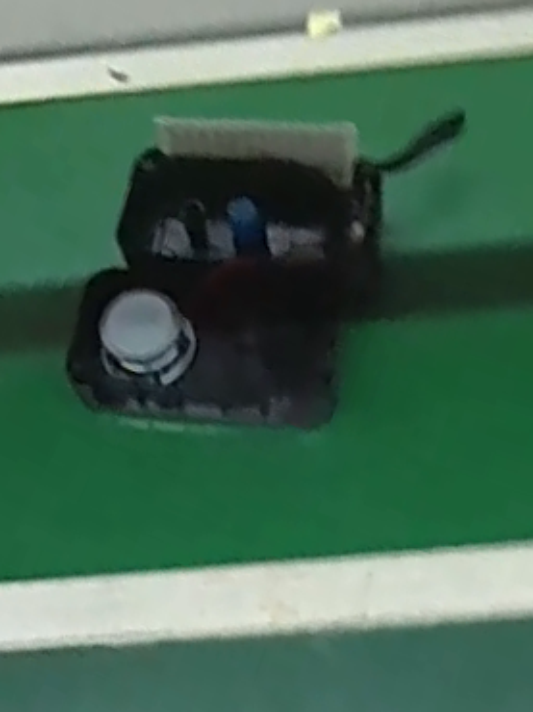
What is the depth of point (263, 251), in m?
0.72
